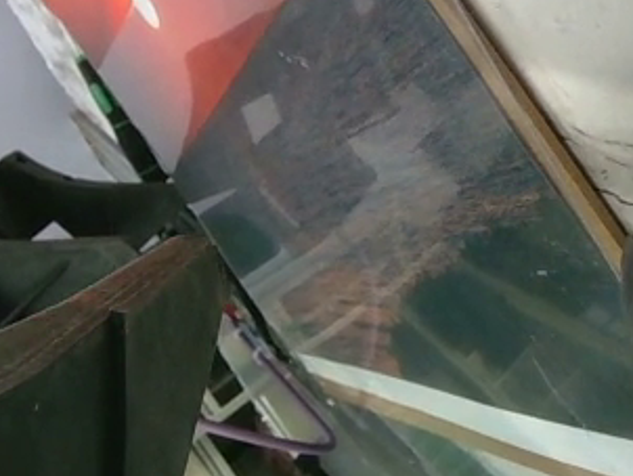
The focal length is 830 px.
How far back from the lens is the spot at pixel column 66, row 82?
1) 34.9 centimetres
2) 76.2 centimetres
2
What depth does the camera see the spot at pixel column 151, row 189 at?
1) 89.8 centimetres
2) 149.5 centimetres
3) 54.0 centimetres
3
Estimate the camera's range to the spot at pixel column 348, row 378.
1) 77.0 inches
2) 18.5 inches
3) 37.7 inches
2
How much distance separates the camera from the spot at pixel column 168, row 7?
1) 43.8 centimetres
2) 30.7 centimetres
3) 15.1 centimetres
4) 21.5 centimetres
2
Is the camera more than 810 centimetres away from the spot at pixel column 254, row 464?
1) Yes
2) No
2
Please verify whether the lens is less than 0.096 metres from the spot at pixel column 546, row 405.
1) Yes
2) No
2
